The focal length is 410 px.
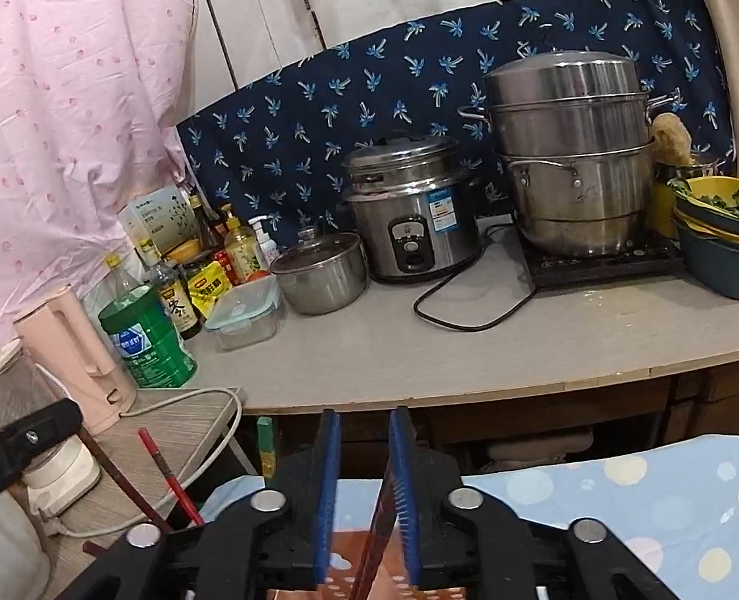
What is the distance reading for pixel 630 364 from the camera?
0.429 m

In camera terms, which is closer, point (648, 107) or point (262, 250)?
point (648, 107)

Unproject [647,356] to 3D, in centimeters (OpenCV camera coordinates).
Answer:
(35.4, 6.7, 42.7)

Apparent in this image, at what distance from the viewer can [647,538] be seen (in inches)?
10.08

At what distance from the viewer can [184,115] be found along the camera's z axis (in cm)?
105.7

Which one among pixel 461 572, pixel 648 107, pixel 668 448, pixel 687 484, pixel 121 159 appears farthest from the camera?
pixel 121 159

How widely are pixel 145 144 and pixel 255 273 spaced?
477mm

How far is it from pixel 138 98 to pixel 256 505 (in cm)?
109.2

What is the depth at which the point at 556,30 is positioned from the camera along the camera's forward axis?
0.705 metres

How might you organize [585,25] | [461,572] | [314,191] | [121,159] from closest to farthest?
[461,572] < [585,25] < [121,159] < [314,191]

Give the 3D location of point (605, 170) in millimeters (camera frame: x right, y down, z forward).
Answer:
(349, -197, 510)

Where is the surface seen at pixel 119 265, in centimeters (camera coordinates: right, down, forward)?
(-60.0, -9.1, 84.4)

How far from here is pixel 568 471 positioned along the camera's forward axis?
0.361 metres

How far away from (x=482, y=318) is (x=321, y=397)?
274 mm

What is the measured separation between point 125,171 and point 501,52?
95.1cm

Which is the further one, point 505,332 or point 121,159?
point 121,159

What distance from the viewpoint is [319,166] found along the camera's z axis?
1022 millimetres

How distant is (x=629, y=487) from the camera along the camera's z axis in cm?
31.2

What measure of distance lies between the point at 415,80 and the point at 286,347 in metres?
0.662

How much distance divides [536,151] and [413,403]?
41.5 centimetres

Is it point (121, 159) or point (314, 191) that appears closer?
point (121, 159)

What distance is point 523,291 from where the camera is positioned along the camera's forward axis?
25.96 inches

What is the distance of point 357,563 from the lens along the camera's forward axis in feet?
0.799
